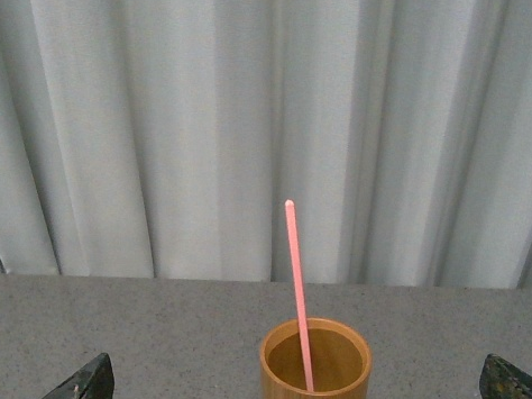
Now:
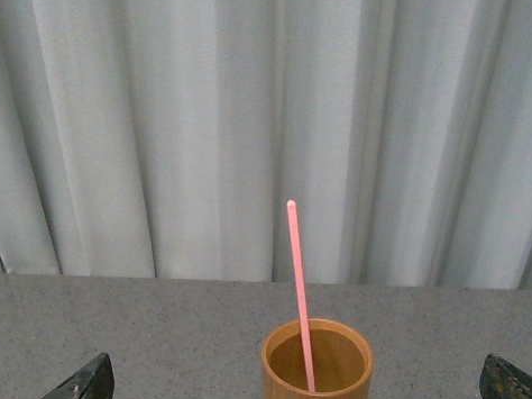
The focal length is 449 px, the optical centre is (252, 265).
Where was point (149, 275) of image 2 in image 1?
[148, 276]
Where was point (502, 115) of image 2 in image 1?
[500, 114]
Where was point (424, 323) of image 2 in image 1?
[423, 322]
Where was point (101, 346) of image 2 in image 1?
[100, 346]
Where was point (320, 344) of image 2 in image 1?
[318, 344]
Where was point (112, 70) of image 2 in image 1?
[111, 70]
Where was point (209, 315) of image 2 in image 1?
[208, 315]
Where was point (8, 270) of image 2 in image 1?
[7, 270]
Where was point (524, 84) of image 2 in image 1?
[522, 84]
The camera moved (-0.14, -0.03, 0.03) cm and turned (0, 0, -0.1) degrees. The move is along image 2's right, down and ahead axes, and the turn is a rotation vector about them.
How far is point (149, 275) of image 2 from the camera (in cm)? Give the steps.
In image 1: (148, 276)
Lens distortion: small
Corrected for the turn = (148, 276) rotated by (0, 0, 0.1) degrees = (148, 276)
Shift in x = 148 - 149 = -1 px, too small to triangulate
Estimated depth ≈ 65.7 cm
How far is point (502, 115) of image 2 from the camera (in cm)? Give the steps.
In image 1: (500, 114)
Lens distortion: small
Corrected for the turn = (500, 114) rotated by (0, 0, 0.1) degrees = (500, 114)
Shift in x = 500 - 502 = -2 px, too small to triangulate
Estimated depth ≈ 55.0 cm
